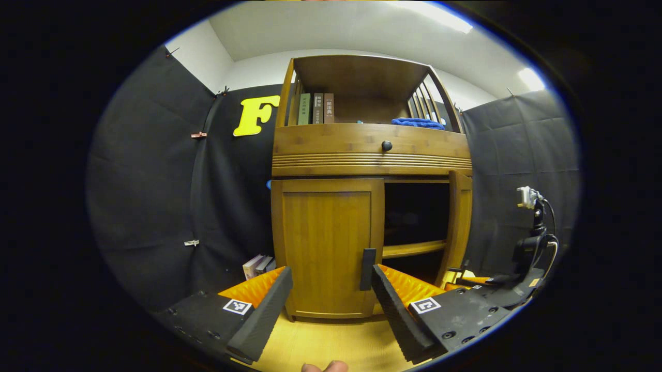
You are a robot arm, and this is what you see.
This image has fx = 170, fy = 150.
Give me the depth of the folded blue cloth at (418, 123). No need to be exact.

Roughly 0.47 meters.

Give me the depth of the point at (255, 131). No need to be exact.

Roughly 0.85 meters.

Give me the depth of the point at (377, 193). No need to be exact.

Roughly 0.39 meters.

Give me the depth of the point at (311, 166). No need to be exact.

Roughly 0.39 meters.

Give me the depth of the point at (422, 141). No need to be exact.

Roughly 0.38 meters.

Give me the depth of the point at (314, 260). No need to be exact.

Roughly 0.40 meters.

